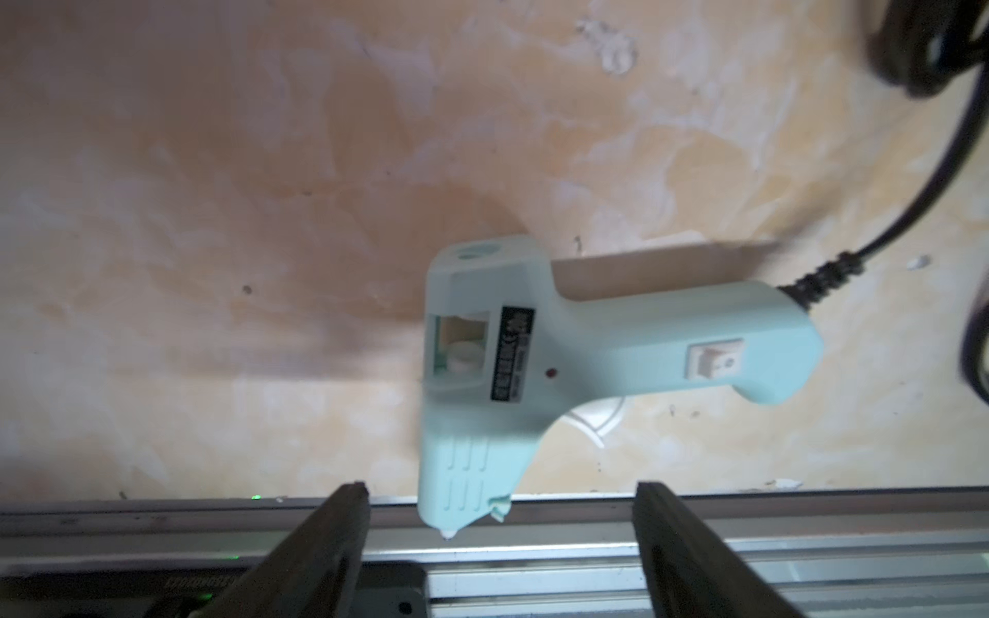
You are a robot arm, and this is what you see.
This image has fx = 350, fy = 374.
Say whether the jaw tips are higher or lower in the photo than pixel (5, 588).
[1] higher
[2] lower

[1] higher

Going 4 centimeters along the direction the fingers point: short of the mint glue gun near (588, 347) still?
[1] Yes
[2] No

[2] No

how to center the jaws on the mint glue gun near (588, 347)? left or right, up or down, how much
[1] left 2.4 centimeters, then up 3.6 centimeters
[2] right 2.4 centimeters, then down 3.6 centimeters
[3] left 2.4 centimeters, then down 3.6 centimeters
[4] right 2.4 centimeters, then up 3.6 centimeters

[4] right 2.4 centimeters, then up 3.6 centimeters

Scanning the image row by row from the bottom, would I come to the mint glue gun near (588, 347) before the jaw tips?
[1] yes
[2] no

[2] no

